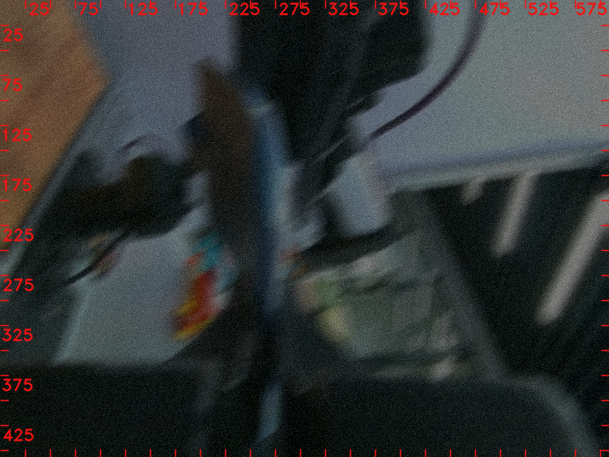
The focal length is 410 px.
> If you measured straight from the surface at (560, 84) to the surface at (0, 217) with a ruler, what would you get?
Roughly 34.6 inches in a straight line.
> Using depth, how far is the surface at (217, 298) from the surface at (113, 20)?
24.8 inches or so.
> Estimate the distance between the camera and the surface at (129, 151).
Looks like 27.0 inches.
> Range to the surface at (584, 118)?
Its depth is about 32.4 inches.
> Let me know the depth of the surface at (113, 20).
Somewhere near 24.6 inches.
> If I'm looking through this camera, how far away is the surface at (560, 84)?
Maybe 30.2 inches.
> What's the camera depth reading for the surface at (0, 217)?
It's 14.4 inches away.
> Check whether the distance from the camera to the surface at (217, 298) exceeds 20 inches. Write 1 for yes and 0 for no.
1
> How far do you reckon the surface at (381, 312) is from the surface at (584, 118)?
~149.3 inches
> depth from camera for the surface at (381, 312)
It's roughly 174.8 inches from the lens.
